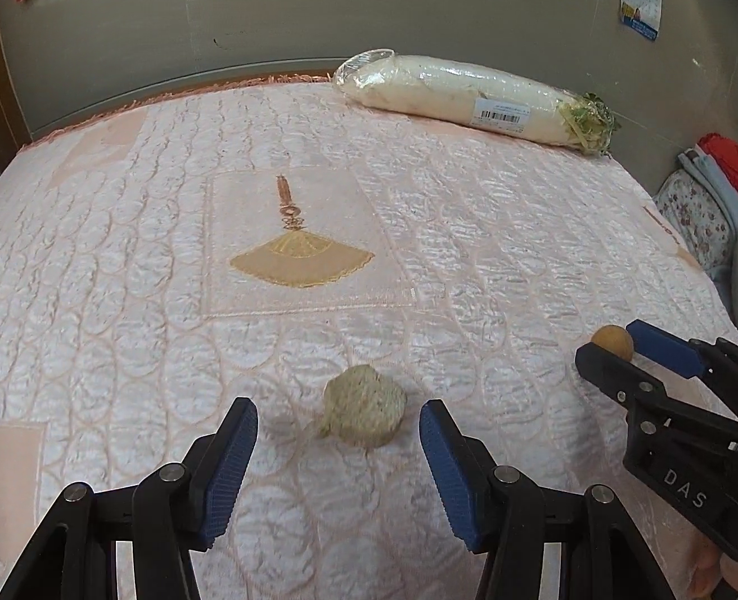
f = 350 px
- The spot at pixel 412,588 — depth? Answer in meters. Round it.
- 0.09 m.
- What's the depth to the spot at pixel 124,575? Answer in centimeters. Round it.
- 8 cm.
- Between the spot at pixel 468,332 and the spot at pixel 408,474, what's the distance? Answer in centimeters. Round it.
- 8 cm.
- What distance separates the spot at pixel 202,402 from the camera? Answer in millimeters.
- 129 mm.
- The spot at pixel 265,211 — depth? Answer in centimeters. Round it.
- 21 cm.
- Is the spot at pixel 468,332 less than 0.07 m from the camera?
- No.
